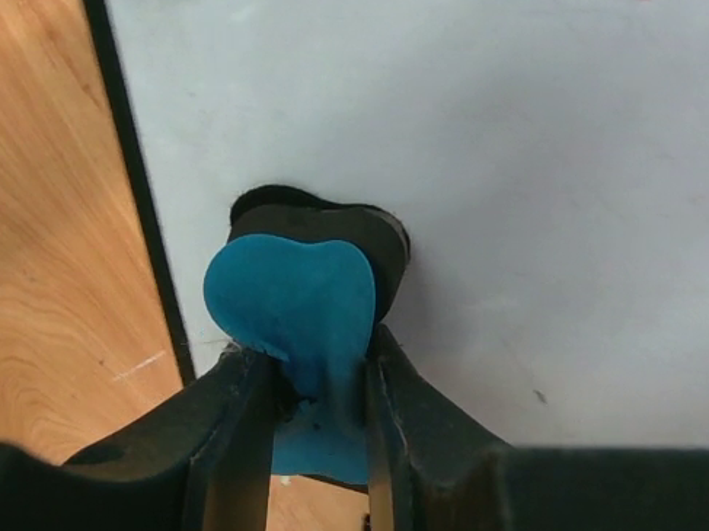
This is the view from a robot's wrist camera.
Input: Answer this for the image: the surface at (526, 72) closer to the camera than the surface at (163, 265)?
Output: Yep
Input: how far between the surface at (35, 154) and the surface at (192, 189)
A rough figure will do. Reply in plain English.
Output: It comes to 175 mm.
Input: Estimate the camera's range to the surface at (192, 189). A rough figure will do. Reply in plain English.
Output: Depth: 136 mm.
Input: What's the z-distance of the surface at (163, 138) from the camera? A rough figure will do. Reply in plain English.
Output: Looks like 130 mm.
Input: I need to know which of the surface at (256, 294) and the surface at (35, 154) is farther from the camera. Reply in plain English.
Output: The surface at (35, 154) is further.
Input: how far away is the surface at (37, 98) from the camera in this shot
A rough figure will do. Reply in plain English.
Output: That's 281 mm.
